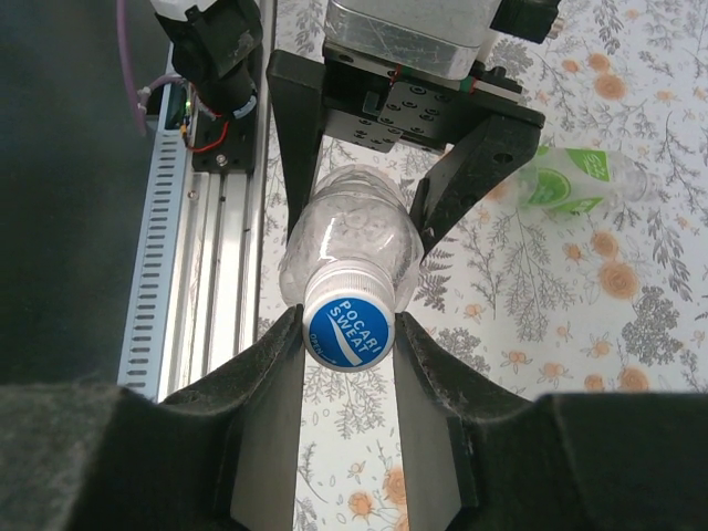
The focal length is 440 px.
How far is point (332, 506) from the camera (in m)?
0.38
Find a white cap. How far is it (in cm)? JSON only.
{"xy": [350, 299], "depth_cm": 13.1}
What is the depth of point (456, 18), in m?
0.11
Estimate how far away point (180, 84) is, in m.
0.54
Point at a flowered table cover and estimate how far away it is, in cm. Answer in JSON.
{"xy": [551, 303], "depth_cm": 45.0}
